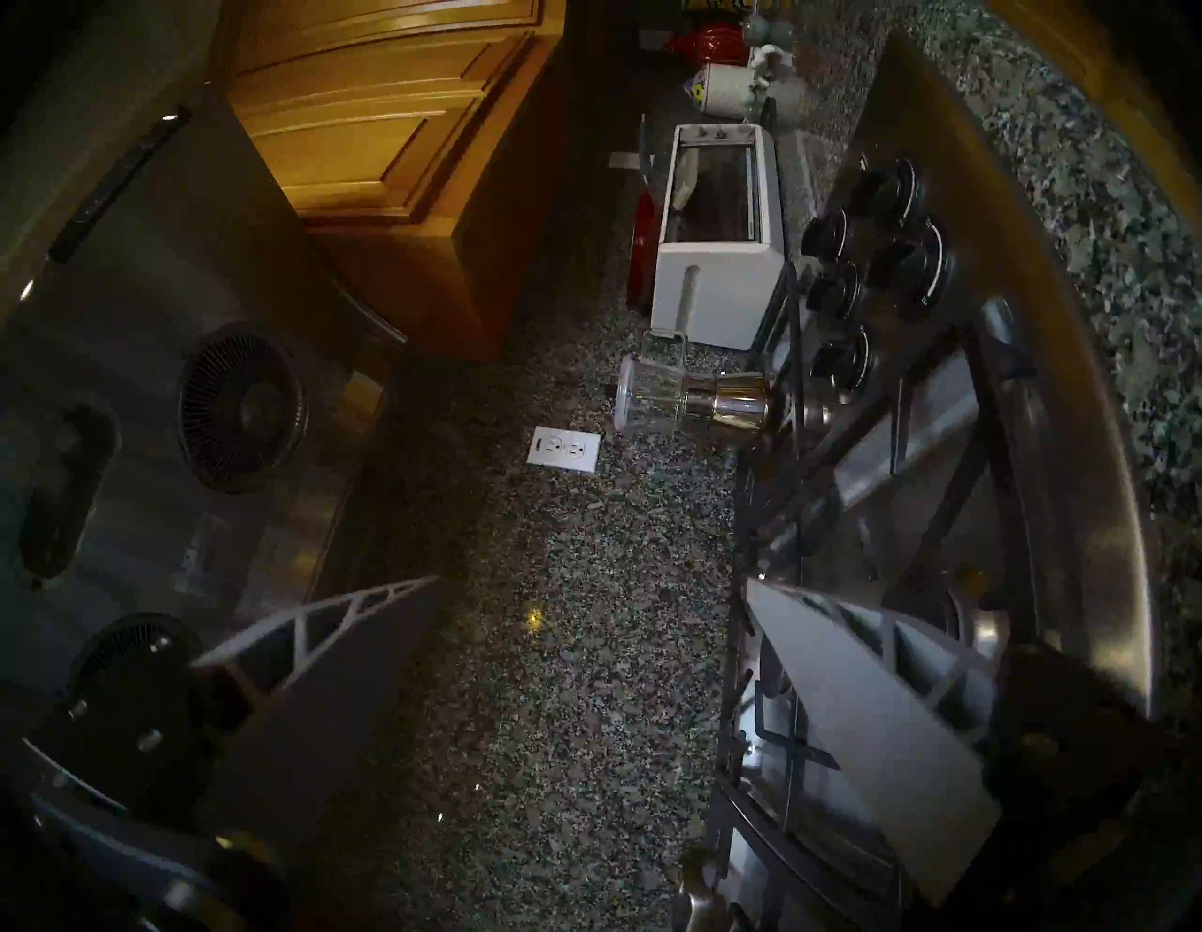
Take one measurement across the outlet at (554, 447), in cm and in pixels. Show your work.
True size ≈ 11.3 cm
Opposite edges: (530, 444), (597, 453)
Apparent size = √((597 − 530)² + (453 − 444)²) = 68 px
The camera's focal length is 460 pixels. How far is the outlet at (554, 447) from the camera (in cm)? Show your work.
Depth = focal length × true size ÷ apparent size = 460 × 11.3 ÷ 68 = 76.4 cm
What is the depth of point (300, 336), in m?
0.62
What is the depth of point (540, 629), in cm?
63.6
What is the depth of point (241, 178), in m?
0.46
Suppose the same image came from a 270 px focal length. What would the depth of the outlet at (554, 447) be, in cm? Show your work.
Depth = focal length × true size ÷ apparent size = 270 × 11.3 ÷ 68 = 44.9 cm
